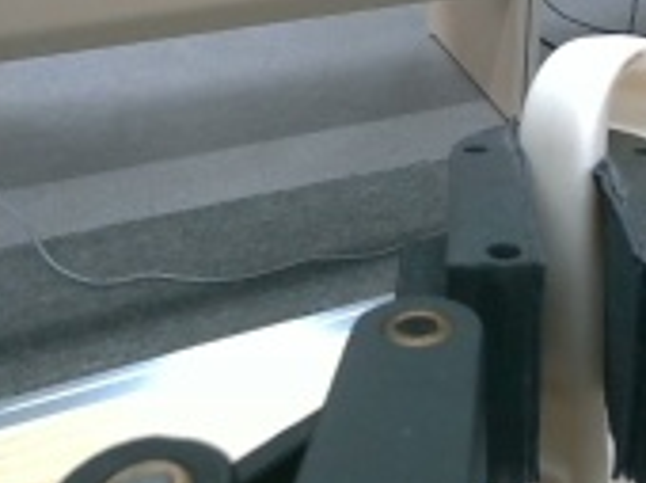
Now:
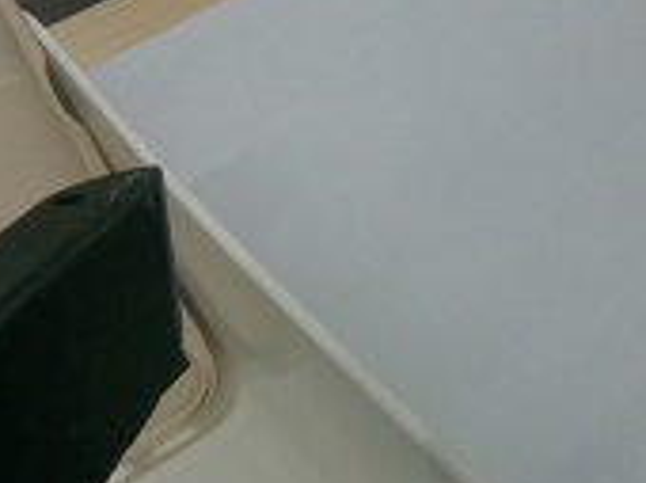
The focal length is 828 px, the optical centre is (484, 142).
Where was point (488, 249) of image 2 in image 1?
out of view
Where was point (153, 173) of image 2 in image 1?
on the gripper
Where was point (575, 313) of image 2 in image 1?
out of view
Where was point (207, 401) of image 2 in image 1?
out of view
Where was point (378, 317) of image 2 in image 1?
out of view
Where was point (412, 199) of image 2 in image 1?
out of view
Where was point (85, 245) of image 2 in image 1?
on the gripper
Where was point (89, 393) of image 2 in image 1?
on the gripper
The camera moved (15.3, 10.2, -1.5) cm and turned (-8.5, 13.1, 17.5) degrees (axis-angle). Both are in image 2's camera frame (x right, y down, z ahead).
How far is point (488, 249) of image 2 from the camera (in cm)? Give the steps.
Same point in image 1: out of view, so can't triangulate
Depth ≈ 27.8 cm
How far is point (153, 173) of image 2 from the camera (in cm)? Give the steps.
Same point in image 1: it moves with the camera, so can't triangulate
Depth ≈ 9.1 cm
